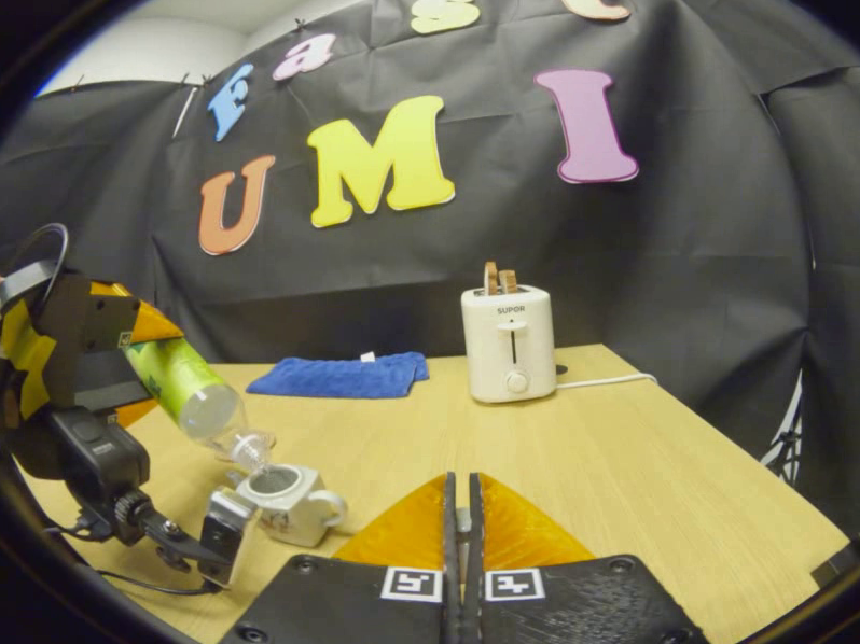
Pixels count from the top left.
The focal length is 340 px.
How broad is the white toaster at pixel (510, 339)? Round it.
About 0.12 metres.

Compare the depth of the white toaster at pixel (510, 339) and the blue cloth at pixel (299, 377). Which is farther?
I'd go with the blue cloth.

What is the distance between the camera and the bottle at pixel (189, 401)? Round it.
About 0.18 metres.

